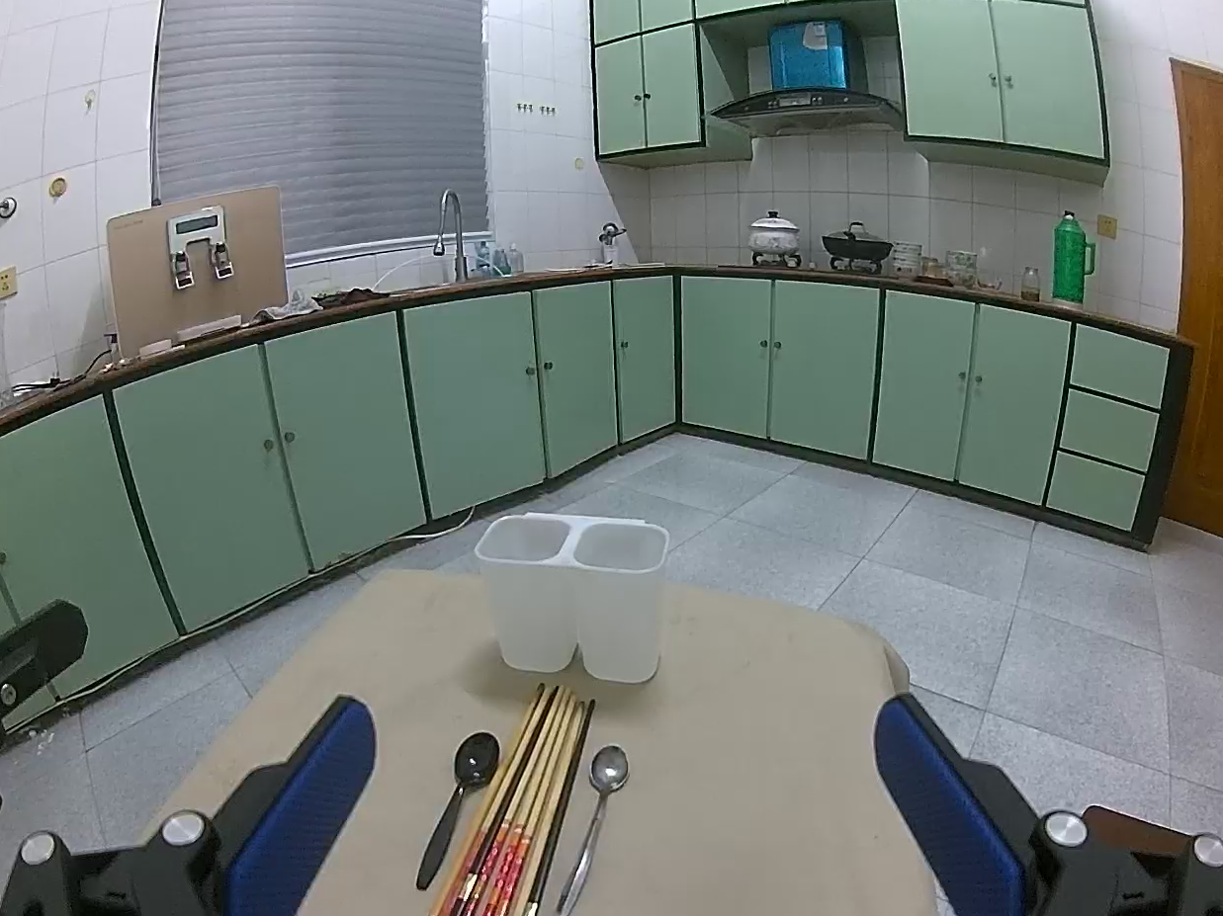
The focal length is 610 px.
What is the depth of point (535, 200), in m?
2.446
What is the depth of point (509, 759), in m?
0.432
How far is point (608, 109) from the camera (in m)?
2.443
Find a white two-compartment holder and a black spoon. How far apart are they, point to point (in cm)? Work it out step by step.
White two-compartment holder: pixel (566, 580), depth ≈ 46.8 cm
Black spoon: pixel (478, 754), depth ≈ 42.7 cm
Gap in the image plane ≈ 14.6 cm
Depth gap = 46.8 - 42.7 = 4.1 cm
Total distance = √(gap in the image plane² + depth gap²) = √(14.6² + 4.1²) = 15.2 cm
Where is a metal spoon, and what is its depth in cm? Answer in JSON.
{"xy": [610, 768], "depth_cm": 42.1}
